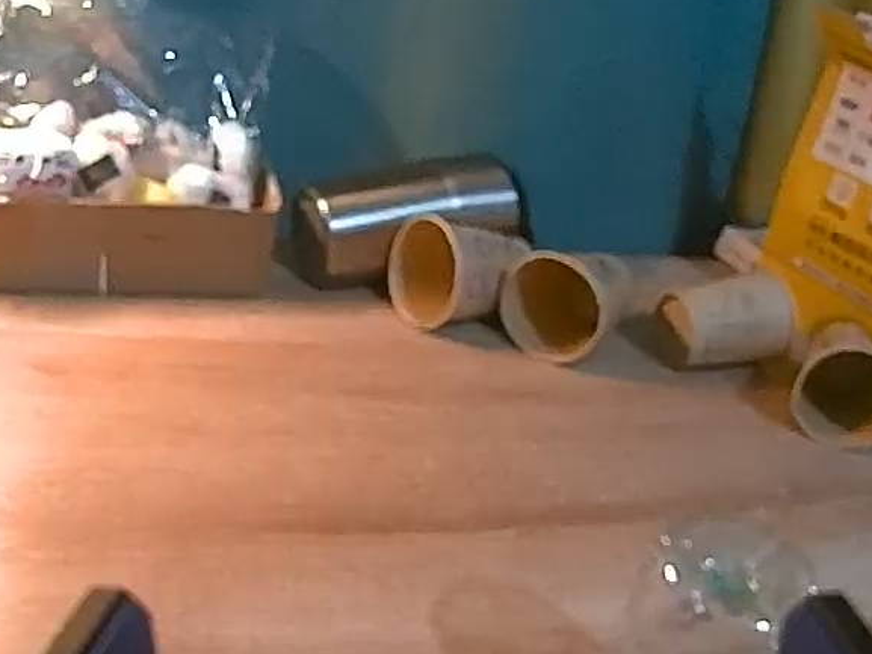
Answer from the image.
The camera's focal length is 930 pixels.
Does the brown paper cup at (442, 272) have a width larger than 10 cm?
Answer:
no
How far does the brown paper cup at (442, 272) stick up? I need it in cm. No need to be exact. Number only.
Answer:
6
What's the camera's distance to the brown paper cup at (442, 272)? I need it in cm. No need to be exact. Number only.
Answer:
61
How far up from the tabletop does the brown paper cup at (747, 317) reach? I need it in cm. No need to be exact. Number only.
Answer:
6
